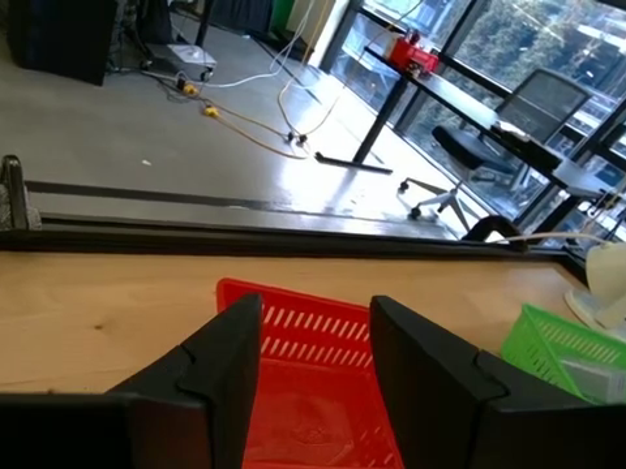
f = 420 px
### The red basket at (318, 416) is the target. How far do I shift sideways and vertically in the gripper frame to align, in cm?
1.8 centimetres right, 14.9 centimetres down

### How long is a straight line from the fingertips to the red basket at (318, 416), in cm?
19.5 centimetres

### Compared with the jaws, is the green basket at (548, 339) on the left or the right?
right

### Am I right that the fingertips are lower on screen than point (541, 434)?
no

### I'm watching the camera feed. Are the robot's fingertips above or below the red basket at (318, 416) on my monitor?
above

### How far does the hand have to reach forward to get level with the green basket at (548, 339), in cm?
25.9 centimetres

